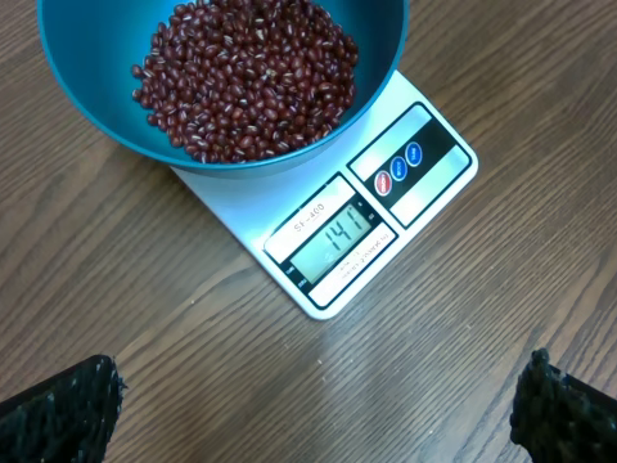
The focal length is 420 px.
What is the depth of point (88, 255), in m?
0.26
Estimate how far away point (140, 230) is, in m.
0.27
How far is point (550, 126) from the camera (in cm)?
30.4
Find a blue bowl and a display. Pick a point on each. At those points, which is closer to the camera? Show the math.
Blue bowl: pixel (95, 31), depth: about 21.4 cm
Display: pixel (346, 229), depth: about 26.0 cm
Compare the depths: 21.4 < 26.0
Closer to the camera: blue bowl
